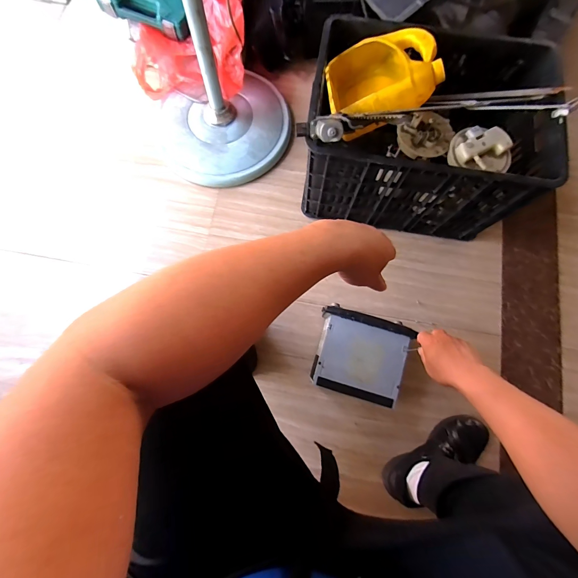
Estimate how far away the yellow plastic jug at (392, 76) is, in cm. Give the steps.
Edges: (324, 71), (444, 71)
True size ≈ 26.3 cm
Apparent size = 444 − 324 = 120 px
Focal length ≈ 300 px
Distance from the camera = focal length × true size / apparent size = 300 × 26.3 / 120 = 65.8 cm
